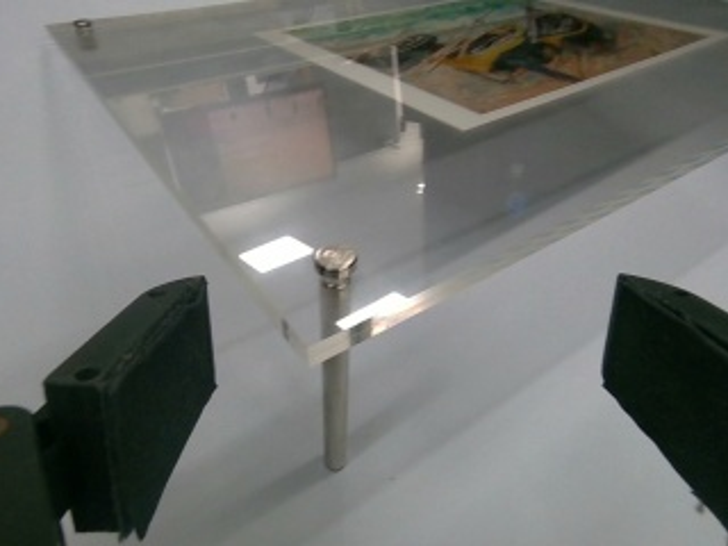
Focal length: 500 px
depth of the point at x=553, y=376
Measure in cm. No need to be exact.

16 centimetres

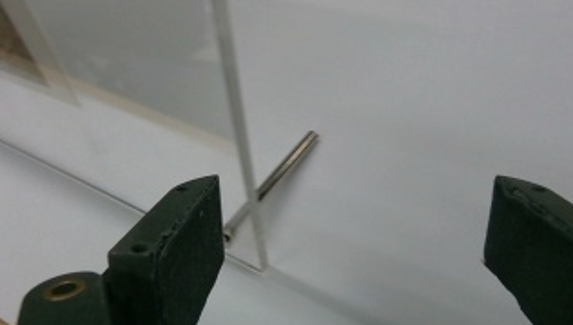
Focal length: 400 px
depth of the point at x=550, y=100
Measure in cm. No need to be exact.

18 centimetres

